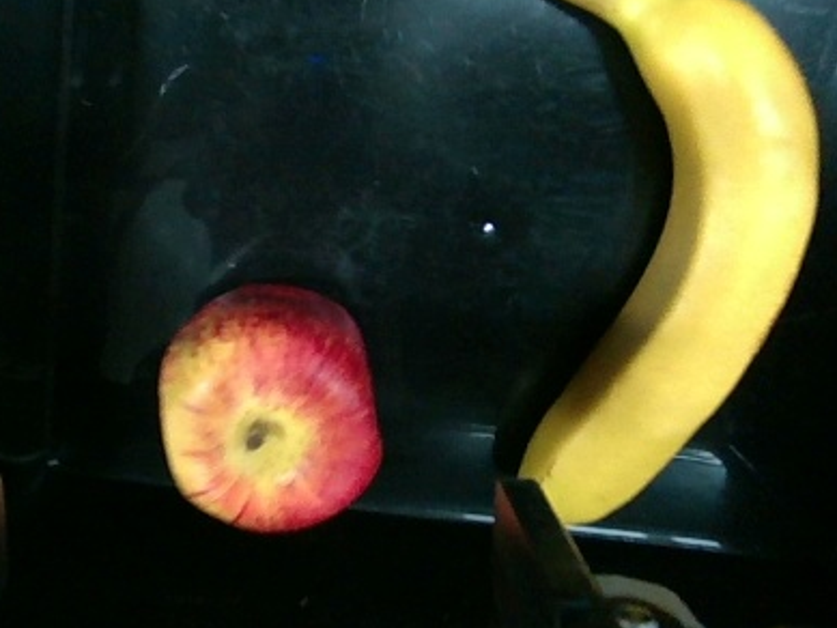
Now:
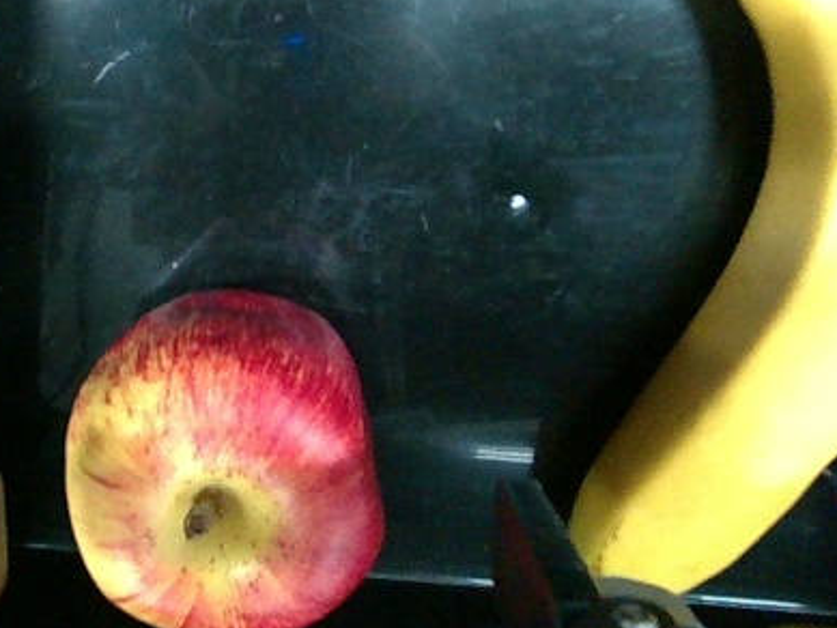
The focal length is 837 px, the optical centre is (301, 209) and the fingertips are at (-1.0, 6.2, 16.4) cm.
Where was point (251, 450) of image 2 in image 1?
[293, 390]
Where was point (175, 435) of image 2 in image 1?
[242, 378]
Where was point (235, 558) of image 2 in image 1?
[278, 467]
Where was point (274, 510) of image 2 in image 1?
[306, 434]
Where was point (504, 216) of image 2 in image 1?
[477, 237]
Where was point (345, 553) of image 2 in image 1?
[354, 465]
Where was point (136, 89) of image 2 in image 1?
[208, 134]
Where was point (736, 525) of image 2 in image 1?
[636, 466]
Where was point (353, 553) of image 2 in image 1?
[360, 465]
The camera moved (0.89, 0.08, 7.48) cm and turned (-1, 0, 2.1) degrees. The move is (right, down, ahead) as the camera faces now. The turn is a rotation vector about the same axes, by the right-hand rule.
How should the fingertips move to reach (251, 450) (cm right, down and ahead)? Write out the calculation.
In image 1: (293, 390)
Lens distortion: small
Without the rotation = (293, 390) rotated by (1, 0, -2.1) degrees = (299, 375)
Disparity in y = 375 − 450 = -75 px
Pixels from centre = 375 − 209 = 166 px
Depth = (focal length × move down − pixels from centre × move ahead) / disparity = (837 × 0.08 − 166 × 7.48) / (-75) = (66.96 − 1241.68) / (-75) = -1174.72 / (-75) = 15.7 cm
Right of the camera = (x − centre x) × depth / focal length = (251 − 301) × 15.7 / 837 = -0.9 cm
Down from the camera = (y − centre y) × depth / focal length = (450 − 209) × 15.7 / 837 = 4.5 cm
From the fingertips = (right, down, depth) − fingertips = (-0.9, 4.5, 15.7) − (-1.0, 6.2, 16.4) = (0.1, -1.7, -0.7) cm
Between the fingers? maybe
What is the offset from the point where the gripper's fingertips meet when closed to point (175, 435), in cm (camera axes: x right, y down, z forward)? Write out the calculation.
In image 1: (242, 378)
Lens distortion: small
Without the rotation = (242, 378) rotated by (1, 0, -2.1) degrees = (248, 365)
Disparity in x = 248 − 175 = 73 px
Pixels from centre = 248 − 301 = -53 px
Depth = (focal length × move right − pixels from centre × move ahead) / disparity = (837 × 0.89 − (-53) × 7.48) / 73 = (744.93 − (-396.44)) / 73 = 1141.37 / 73 = 15.6 cm
Right of the camera = (x − centre x) × depth / focal length = (175 − 301) × 15.6 / 837 = -2.3 cm
Down from the camera = (y − centre y) × depth / focal length = (435 − 209) × 15.6 / 837 = 4.2 cm
From the fingertips = (right, down, depth) − fingertips = (-2.3, 4.2, 15.6) − (-1.0, 6.2, 16.4) = (-1.3, -2.0, -0.8) cm
Between the fingers? no
